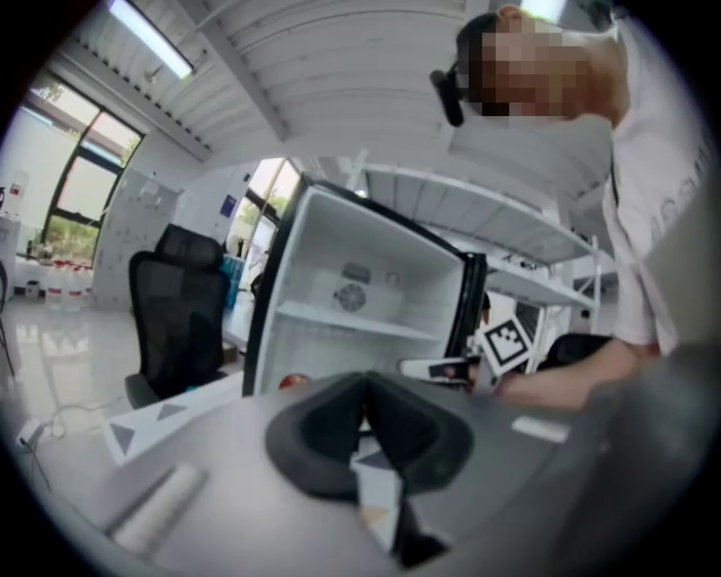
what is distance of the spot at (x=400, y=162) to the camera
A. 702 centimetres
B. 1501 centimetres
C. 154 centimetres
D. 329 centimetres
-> C
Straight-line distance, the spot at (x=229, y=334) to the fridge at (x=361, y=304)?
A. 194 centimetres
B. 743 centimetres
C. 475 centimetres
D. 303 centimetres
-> A
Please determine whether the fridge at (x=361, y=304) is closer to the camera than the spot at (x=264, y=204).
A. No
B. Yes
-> B
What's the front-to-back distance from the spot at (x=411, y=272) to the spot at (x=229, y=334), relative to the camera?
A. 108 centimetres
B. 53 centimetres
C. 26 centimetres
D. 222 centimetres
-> A
